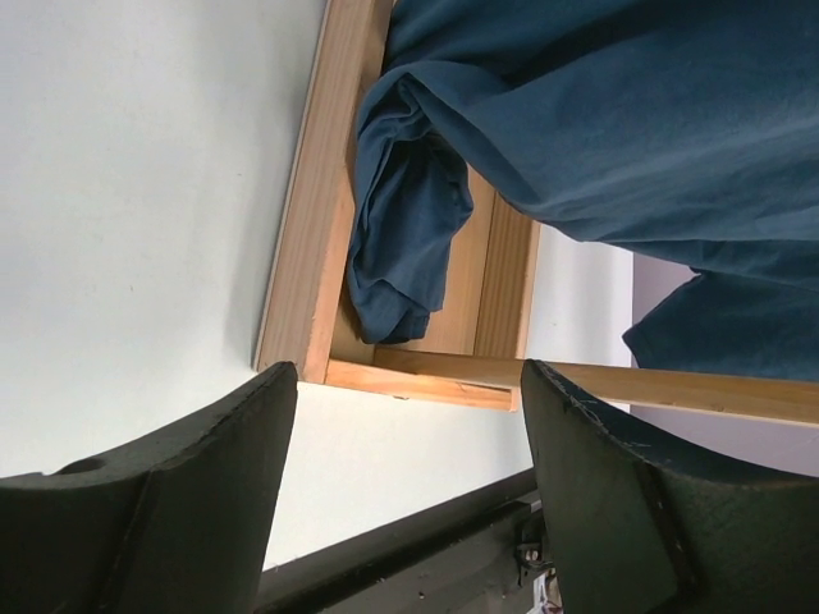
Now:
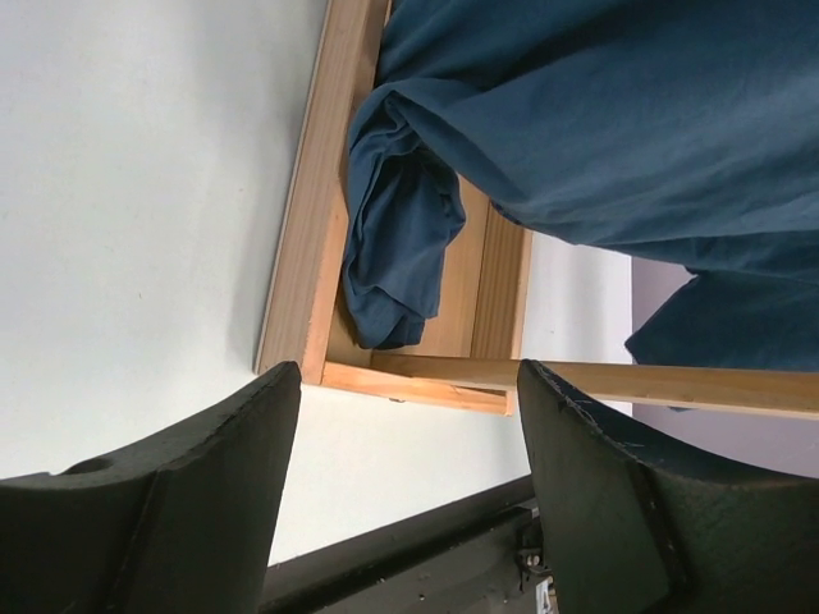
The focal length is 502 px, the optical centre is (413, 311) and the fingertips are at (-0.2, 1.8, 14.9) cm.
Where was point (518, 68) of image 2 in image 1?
[544, 58]
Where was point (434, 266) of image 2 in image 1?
[441, 258]
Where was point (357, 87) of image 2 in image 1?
[365, 65]
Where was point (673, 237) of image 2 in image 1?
[682, 238]
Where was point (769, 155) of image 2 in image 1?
[795, 157]
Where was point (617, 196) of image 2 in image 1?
[631, 191]
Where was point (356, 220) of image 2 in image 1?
[362, 209]
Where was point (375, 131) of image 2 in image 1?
[386, 114]
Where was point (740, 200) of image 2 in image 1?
[757, 203]
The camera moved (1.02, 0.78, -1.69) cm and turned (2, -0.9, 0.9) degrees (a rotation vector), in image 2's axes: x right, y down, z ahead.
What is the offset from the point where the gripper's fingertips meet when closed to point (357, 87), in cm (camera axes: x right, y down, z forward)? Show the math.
In image 1: (365, 65)
Lens distortion: small
Without the rotation = (365, 65) rotated by (-2, 0.9, -0.9) degrees = (370, 87)
Disparity in x = 370 - 357 = 13 px
Pixels from centre = 370 - 413 = -43 px
Depth = (focal length * move right - pixels from centre * move ahead) / disparity = (502 * 1.02 - (-43) * (-1.69)) / 13 = (512.04 - 72.67) / 13 = 439.37 / 13 = 33.8 cm
Right of the camera = (x - centre x) * depth / focal length = (357 - 413) * 33.8 / 502 = -3.8 cm
Down from the camera = (y - centre y) * depth / focal length = (87 - 311) * 33.8 / 502 = -15.1 cm
Offset = (right, down, depth) - fingertips = (-3.8, -15.1, 33.8) - (-0.2, 1.8, 14.9) = (-3.6, -16.9, 18.9) cm
Between the fingers? no
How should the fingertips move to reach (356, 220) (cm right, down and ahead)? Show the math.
In image 1: (362, 209)
Lens distortion: small
Without the rotation = (362, 209) rotated by (-2, 0.9, -0.9) degrees = (369, 228)
Disparity in x = 369 - 356 = 13 px
Pixels from centre = 369 - 413 = -44 px
Depth = (focal length * move right - pixels from centre * move ahead) / disparity = (502 * 1.02 - (-44) * (-1.69)) / 13 = (512.04 - 74.36) / 13 = 437.68 / 13 = 33.7 cm
Right of the camera = (x - centre x) * depth / focal length = (356 - 413) * 33.7 / 502 = -3.8 cm
Down from the camera = (y - centre y) * depth / focal length = (220 - 311) * 33.7 / 502 = -6.1 cm
Offset = (right, down, depth) - fingertips = (-3.8, -6.1, 33.7) - (-0.2, 1.8, 14.9) = (-3.6, -7.9, 18.8) cm
Between the fingers? no
